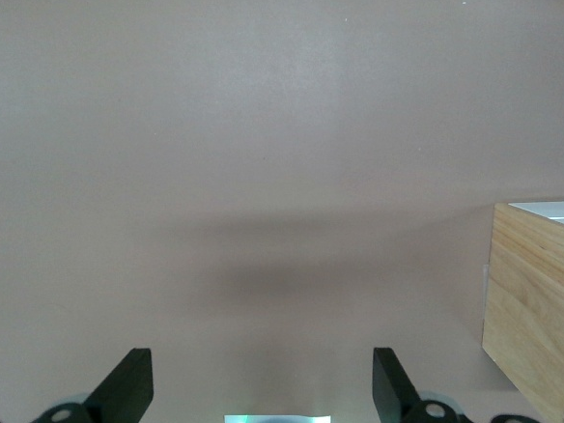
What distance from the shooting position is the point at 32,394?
0.679 metres

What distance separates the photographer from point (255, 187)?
58.3 cm

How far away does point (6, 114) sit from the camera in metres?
0.568

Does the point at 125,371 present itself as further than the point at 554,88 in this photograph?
No

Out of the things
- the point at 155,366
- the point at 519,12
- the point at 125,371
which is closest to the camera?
the point at 125,371

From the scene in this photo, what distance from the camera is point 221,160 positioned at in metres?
0.575

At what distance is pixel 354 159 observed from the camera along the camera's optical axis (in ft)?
1.867

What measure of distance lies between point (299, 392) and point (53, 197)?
0.530 meters

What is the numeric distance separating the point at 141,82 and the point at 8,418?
0.661 metres

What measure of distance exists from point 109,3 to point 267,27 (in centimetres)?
22.4

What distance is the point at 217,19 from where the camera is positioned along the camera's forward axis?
20.84 inches

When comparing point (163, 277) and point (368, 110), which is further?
point (163, 277)

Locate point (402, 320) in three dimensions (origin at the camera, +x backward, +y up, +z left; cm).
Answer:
(-62.7, -18.4, -20.3)

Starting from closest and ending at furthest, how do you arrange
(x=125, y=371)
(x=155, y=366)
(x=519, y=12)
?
(x=125, y=371)
(x=519, y=12)
(x=155, y=366)

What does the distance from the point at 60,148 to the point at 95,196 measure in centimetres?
8.8

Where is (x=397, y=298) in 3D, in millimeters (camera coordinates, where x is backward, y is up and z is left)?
(-618, -146, -192)

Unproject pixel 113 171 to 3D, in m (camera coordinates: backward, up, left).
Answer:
(-0.583, 0.062, 0.262)

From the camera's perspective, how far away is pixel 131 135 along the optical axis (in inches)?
22.44

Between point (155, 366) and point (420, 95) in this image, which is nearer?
point (420, 95)

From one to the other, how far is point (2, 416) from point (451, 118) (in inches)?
36.85

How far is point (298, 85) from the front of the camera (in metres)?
0.546

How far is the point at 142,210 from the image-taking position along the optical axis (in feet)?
1.954

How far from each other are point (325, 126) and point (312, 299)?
0.922ft
